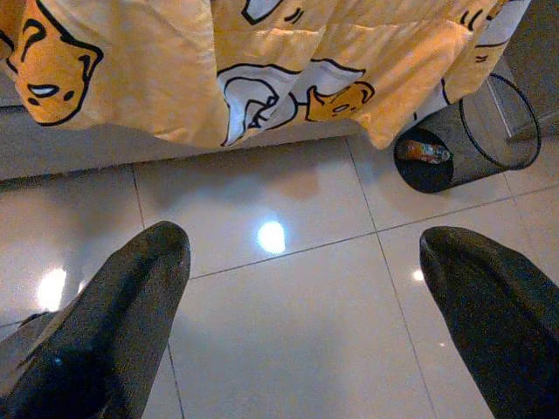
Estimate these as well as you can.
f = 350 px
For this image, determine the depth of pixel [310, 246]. About 33.2 inches.
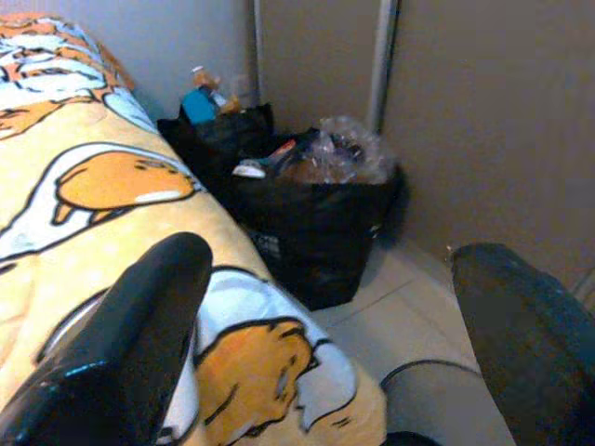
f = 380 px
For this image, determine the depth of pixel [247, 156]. About 44.7 inches.
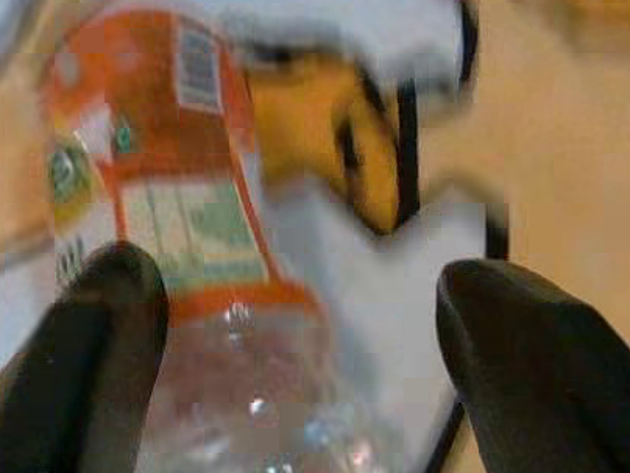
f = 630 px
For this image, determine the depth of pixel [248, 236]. About 5.0 inches.
